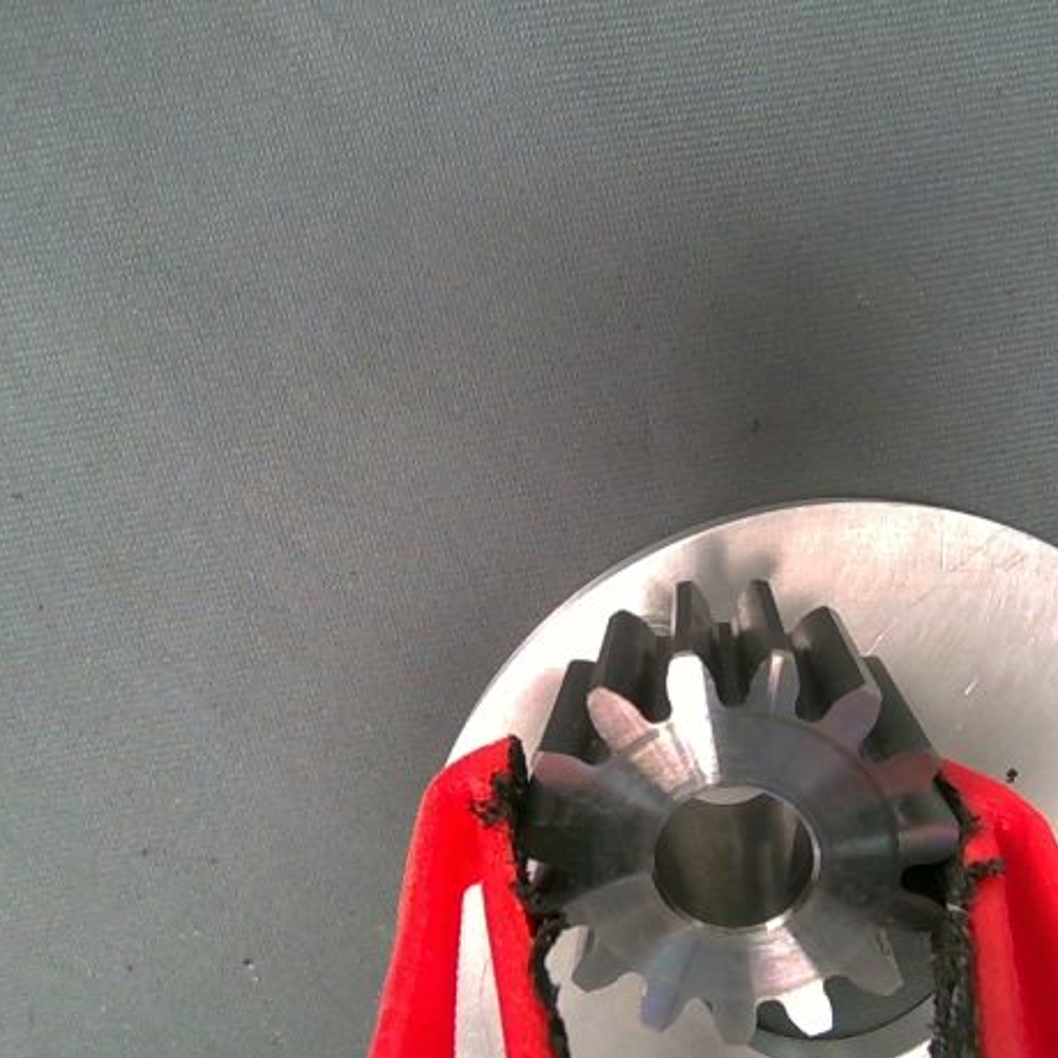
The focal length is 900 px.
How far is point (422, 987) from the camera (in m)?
0.069
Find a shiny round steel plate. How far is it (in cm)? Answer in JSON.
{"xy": [1036, 674], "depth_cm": 13.5}
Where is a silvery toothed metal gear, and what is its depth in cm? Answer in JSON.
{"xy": [734, 812], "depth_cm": 8.7}
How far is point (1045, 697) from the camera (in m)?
0.135
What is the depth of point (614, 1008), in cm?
14.2
